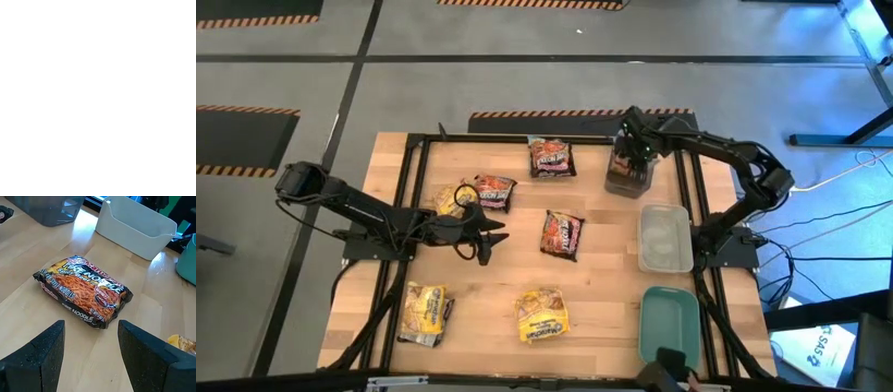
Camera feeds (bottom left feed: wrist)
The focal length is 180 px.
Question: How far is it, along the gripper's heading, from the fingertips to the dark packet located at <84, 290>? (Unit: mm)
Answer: roughly 154 mm

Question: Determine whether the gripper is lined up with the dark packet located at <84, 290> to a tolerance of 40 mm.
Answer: yes

